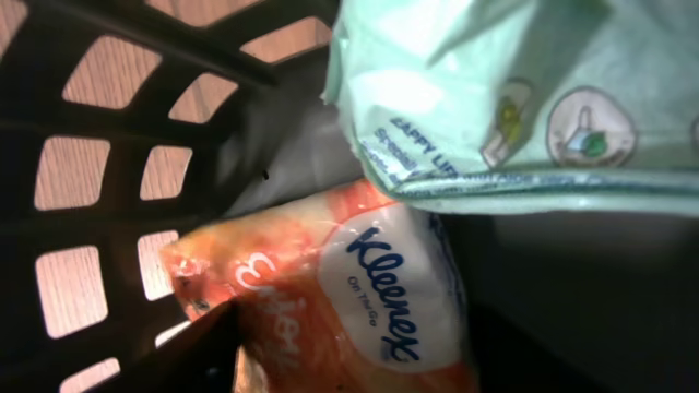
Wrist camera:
> What's the depth to pixel (184,93)?
[A] 46 mm
[B] 88 mm
[B] 88 mm
> Camera-to-pixel (518,302) range?
[A] 92 mm
[B] 177 mm
[A] 92 mm
> Distance of pixel (462,261) relative to pixel (179,257)?
[A] 354 mm
[B] 75 mm
[C] 163 mm
[B] 75 mm
